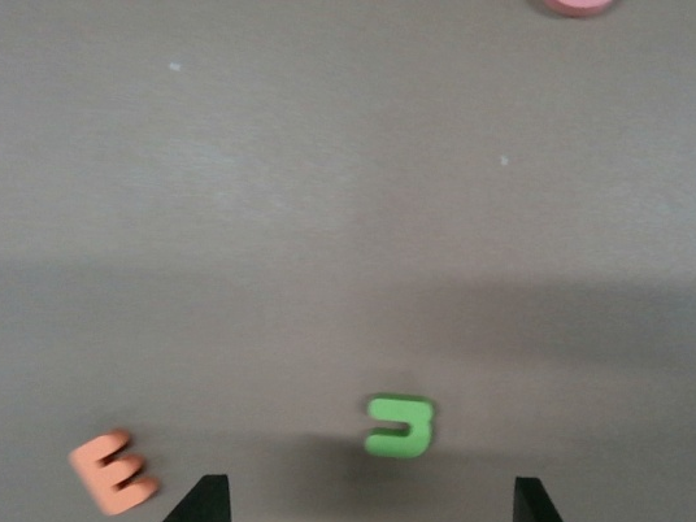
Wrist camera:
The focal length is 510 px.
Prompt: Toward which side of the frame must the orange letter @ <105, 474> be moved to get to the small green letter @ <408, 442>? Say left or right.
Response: Right.

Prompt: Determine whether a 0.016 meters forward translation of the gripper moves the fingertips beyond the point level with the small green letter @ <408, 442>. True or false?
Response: False.

